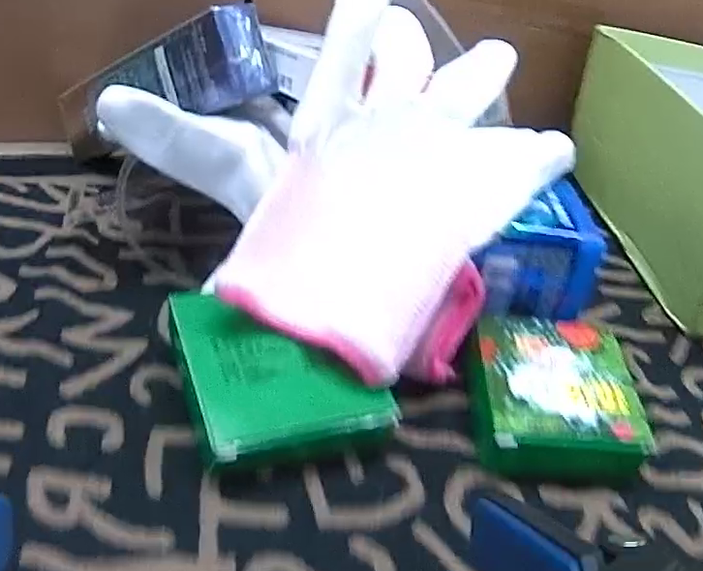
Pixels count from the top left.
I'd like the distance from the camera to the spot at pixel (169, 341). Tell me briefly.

Roughly 0.261 m.

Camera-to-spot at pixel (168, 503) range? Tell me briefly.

Its depth is about 0.203 m.

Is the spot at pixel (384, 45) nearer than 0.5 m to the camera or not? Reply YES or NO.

YES

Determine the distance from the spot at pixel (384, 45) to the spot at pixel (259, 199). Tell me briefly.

Best guess: 0.081 m.

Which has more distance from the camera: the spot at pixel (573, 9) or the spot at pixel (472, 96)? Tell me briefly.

I think the spot at pixel (573, 9).

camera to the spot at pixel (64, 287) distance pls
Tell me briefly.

About 0.275 m.

